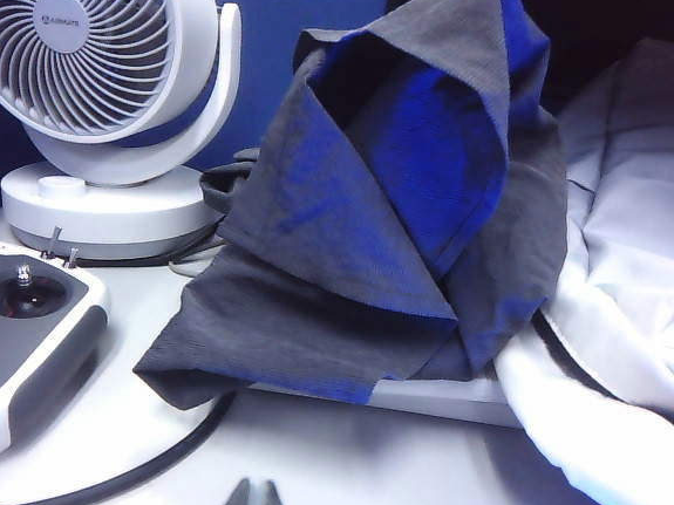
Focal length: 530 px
Suppose the planner mirrors the frame horizontally. Which side, right or left, holds the white fan located at (100, 87)?
Answer: Right
The white fan located at (100, 87) should sit in the middle of the final image. Adding canvas is not allowed, only trimming: which side, left or right?
Answer: Right
